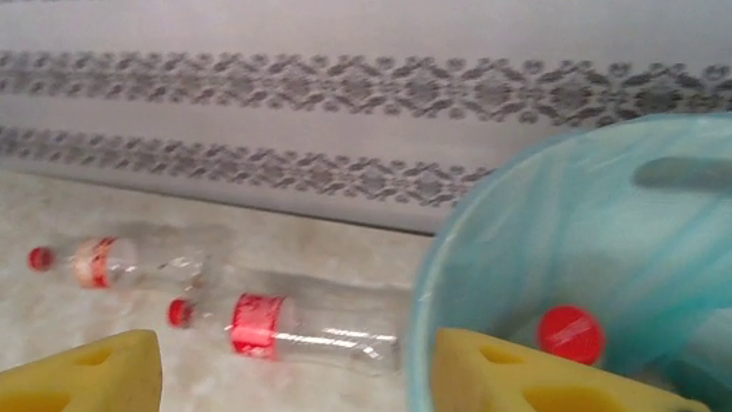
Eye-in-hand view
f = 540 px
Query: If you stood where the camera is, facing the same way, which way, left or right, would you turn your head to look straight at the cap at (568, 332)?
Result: Right.
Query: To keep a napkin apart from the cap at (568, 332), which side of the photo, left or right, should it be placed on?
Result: Left.
